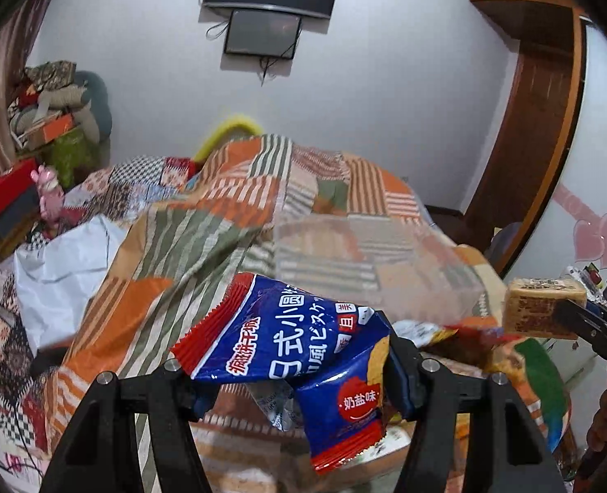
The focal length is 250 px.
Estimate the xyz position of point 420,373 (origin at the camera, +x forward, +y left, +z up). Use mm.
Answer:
(69, -39, -42)

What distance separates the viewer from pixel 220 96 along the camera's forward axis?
123.5 cm

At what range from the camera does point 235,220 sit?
0.37m

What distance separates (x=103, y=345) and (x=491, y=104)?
8.736 ft

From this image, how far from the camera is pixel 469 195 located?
203.2 centimetres

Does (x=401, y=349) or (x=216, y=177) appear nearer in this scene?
(x=401, y=349)

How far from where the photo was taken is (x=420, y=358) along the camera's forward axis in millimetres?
78

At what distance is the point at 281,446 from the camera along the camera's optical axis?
15.1 centimetres

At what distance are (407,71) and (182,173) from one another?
1.55 meters

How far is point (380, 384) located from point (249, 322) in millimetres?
51

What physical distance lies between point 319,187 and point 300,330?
0.61 metres

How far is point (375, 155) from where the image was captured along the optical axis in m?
1.69

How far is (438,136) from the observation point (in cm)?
165.4

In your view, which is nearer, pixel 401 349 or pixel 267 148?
pixel 401 349

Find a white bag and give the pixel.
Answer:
(60, 273)

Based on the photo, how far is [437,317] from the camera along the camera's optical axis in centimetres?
27.1

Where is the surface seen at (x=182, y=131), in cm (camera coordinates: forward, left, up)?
(130.1, 73.8, 71.0)

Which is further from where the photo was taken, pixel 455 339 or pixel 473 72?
pixel 473 72
